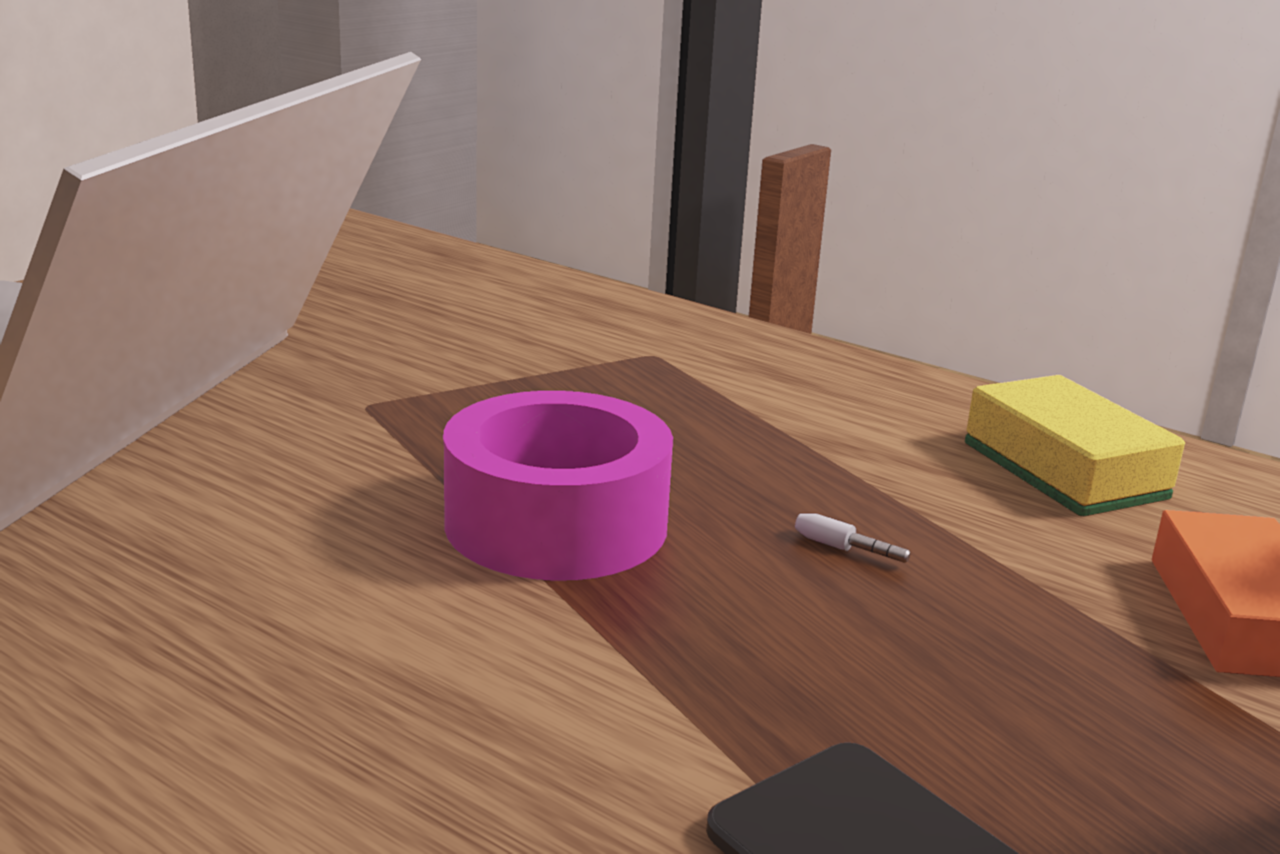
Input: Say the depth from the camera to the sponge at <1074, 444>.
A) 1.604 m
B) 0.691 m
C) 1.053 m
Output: B)
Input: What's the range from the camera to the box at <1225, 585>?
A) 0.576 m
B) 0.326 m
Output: A)
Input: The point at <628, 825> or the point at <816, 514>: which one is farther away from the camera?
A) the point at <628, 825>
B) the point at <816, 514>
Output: B)
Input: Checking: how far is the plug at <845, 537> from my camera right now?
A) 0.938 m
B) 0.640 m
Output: B)
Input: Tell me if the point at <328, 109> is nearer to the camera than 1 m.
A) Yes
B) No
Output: A)
